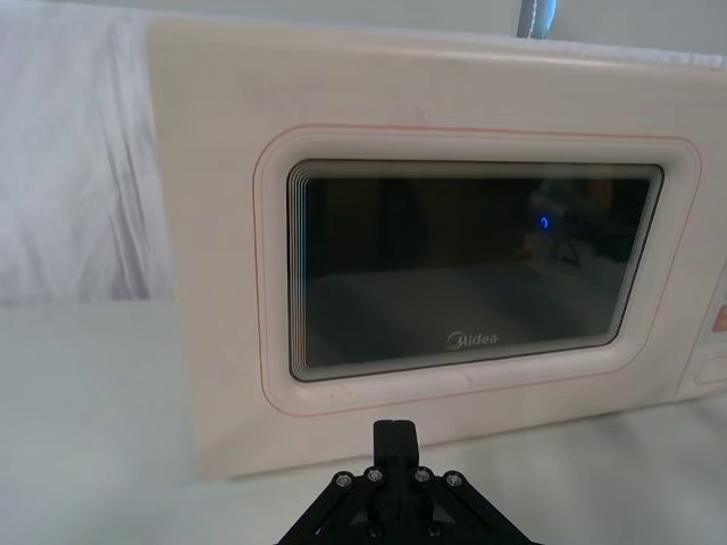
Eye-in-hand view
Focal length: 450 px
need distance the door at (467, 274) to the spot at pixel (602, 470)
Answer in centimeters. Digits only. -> 17
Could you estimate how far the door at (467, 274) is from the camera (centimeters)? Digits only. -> 26
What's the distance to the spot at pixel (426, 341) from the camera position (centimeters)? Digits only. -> 27
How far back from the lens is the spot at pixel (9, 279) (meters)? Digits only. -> 0.54
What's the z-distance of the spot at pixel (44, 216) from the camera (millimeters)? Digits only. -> 518
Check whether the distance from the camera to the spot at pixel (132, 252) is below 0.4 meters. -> No
